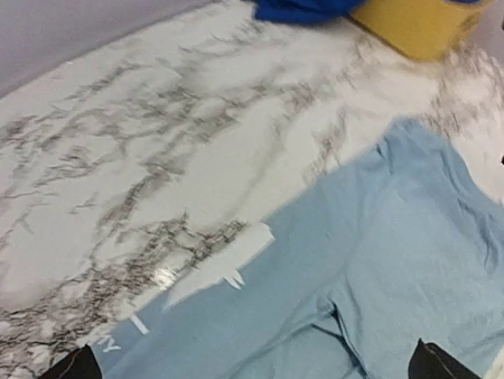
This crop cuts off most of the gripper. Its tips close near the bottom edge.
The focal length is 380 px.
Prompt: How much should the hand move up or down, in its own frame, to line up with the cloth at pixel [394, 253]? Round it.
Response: 11cm down

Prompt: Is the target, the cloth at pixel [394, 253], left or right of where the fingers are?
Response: Right

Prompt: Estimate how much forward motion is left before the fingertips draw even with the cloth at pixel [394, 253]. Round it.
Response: About 21cm

